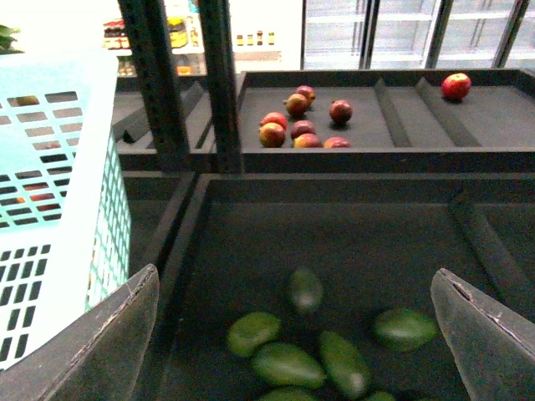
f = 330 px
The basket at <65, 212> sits 19 cm from the camera.
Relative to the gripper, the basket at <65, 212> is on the left.
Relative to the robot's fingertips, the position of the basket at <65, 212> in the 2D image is higher.
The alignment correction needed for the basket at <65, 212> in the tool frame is 12 cm to the left and 3 cm down.
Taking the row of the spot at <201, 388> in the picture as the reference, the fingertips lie above it.
